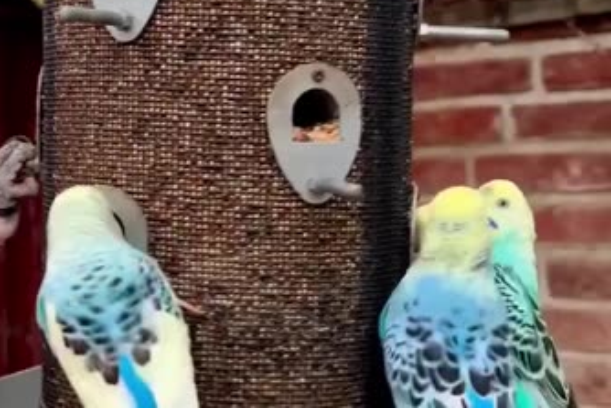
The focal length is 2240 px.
what depth is the metal perch rod at <461, 33> at
Measure in cm. Answer in JSON.
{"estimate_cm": 104.5}
